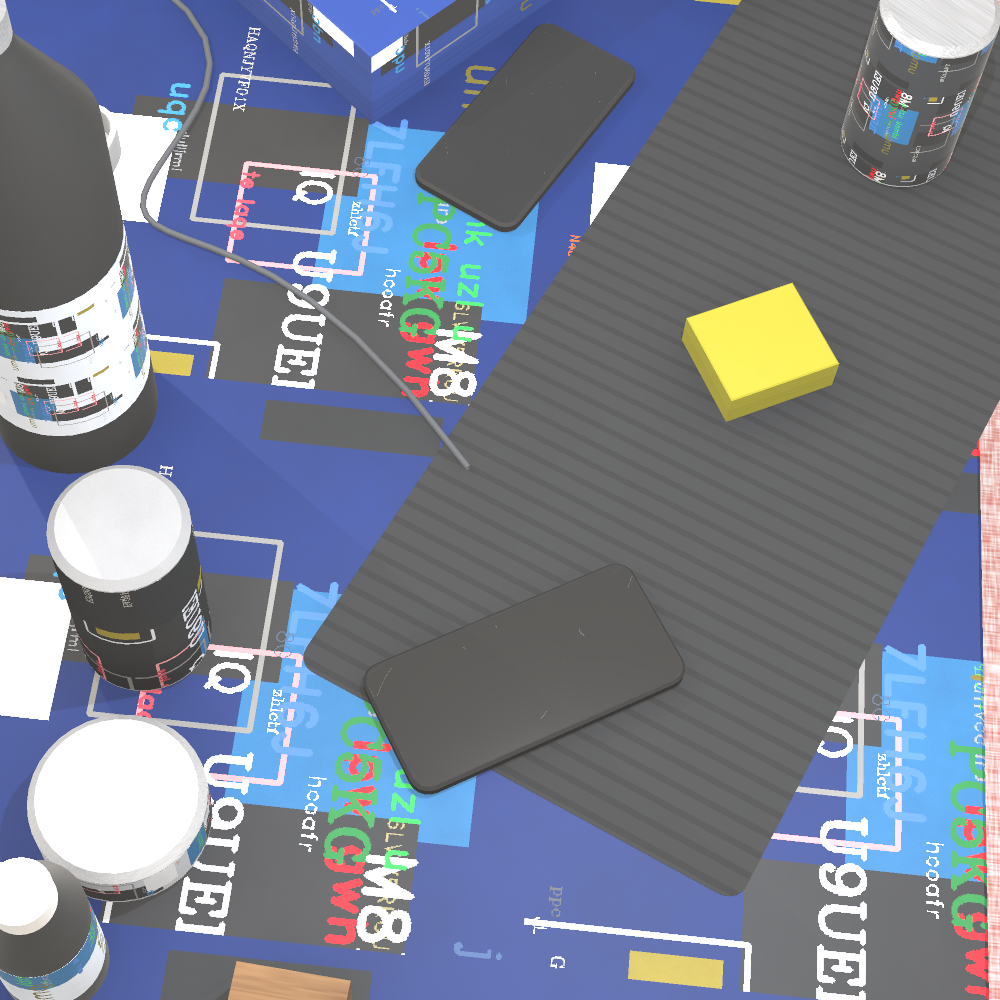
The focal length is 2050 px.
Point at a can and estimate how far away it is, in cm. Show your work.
Location: (916, 87)
Edges: (859, 68), (971, 101)
Size in the image = √((971 − 859)² + (101 − 68)²) = 117 px
True size ≈ 6.5 cm
Distance from the camera = focal length × true size / size in the image = 2050 × 6.5 / 117 = 113.9 cm
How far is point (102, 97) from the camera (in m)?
1.211
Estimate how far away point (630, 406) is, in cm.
112.4
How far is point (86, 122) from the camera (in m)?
0.898
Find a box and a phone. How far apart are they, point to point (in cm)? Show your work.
Box: at (759, 351), depth ≈ 111.6 cm
Phone: at (522, 678), depth ≈ 103.5 cm
Gap across the image ≈ 21.5 cm
Depth gap = 111.6 − 103.5 = 8.1 cm
Distance = √(gap across the image² + depth gap²) = √(21.5² + 8.1²) = 23.0 cm
